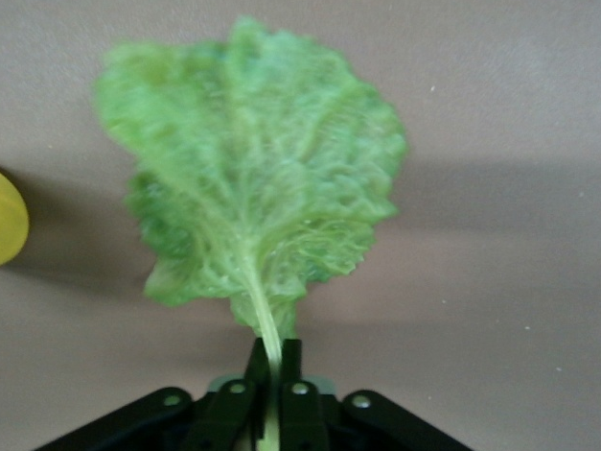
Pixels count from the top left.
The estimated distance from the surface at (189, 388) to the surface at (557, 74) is 21.2 cm.
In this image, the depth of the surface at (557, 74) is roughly 14.3 cm.
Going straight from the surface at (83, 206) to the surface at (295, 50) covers 11.0 cm.
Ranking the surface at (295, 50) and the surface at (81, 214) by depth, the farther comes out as the surface at (81, 214).
